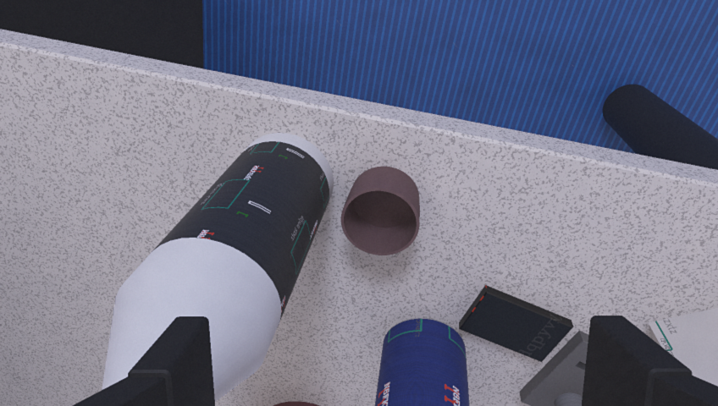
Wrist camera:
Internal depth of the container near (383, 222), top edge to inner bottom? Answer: 2.9 centimeters.
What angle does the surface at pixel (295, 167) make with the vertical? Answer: 0 deg.
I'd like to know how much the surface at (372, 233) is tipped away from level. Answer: 88 deg.
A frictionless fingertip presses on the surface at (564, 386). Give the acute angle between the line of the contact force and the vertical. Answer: 0 deg.
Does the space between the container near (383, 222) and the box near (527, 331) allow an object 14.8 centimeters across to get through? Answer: No.
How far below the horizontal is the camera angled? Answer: 59 deg.
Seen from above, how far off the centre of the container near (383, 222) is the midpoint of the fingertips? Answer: 6.0 centimeters.
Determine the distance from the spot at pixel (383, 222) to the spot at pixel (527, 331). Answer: 13.8 centimeters.
